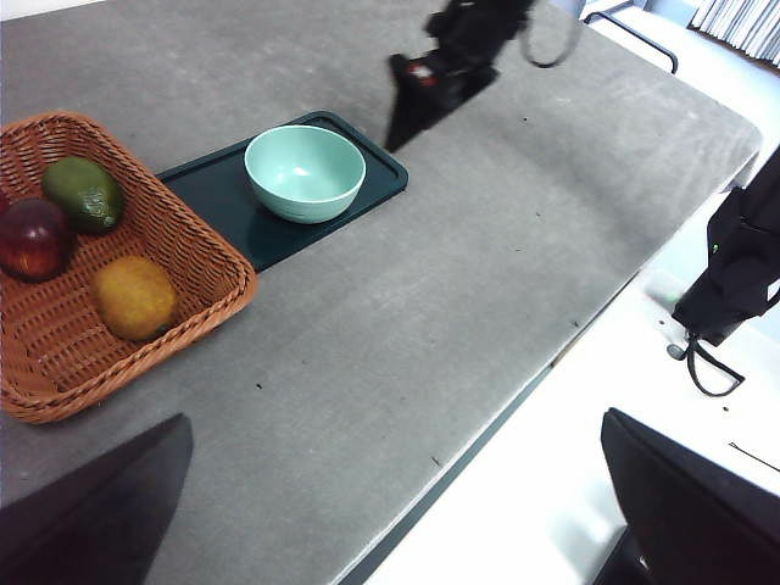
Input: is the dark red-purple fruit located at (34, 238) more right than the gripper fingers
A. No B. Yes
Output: A
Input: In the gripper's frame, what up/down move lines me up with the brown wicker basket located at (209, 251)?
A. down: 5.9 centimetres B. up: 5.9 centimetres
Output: A
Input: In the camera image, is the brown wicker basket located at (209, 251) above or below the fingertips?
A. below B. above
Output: B
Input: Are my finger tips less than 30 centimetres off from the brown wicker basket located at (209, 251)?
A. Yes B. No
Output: B
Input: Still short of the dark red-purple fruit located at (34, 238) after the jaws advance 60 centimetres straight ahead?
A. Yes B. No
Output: B
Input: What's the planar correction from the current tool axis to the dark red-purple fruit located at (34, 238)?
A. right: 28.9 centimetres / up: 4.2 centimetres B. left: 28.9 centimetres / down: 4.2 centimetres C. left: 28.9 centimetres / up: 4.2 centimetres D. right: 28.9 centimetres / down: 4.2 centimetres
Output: B
